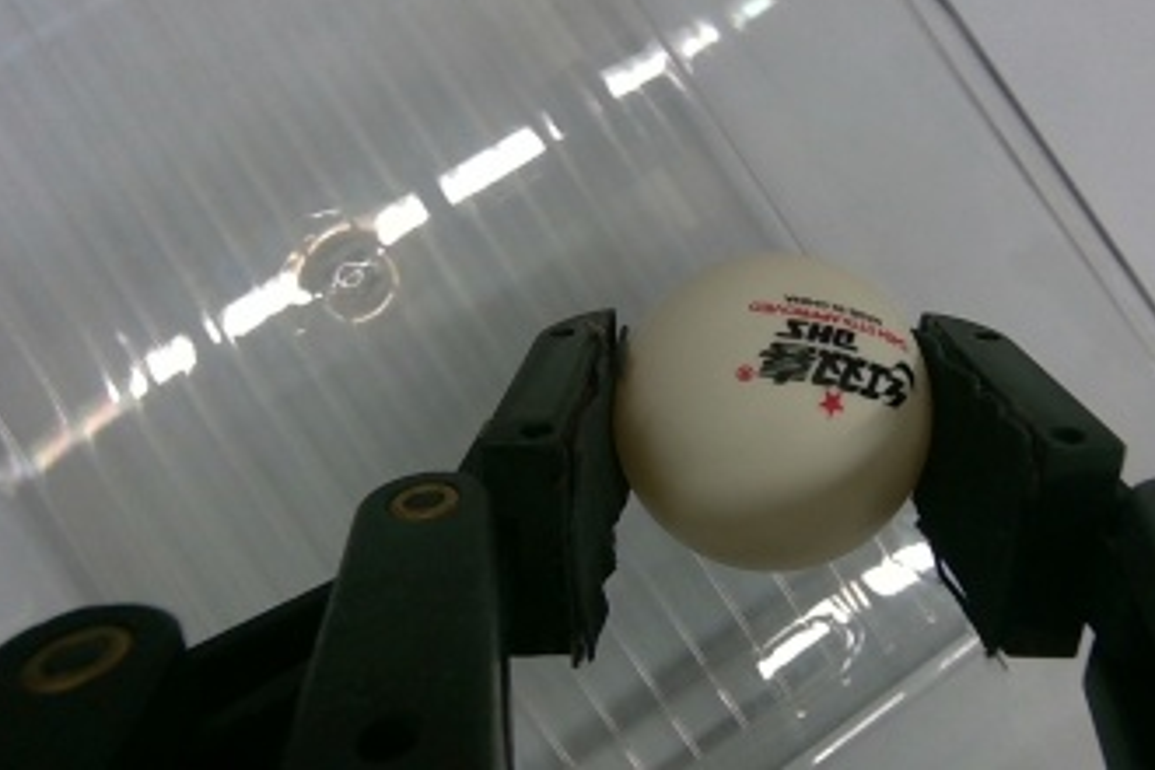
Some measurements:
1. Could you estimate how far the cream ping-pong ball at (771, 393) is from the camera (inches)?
Somewhere near 3.4 in.
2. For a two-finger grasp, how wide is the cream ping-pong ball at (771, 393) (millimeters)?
Best guess: 38 mm.
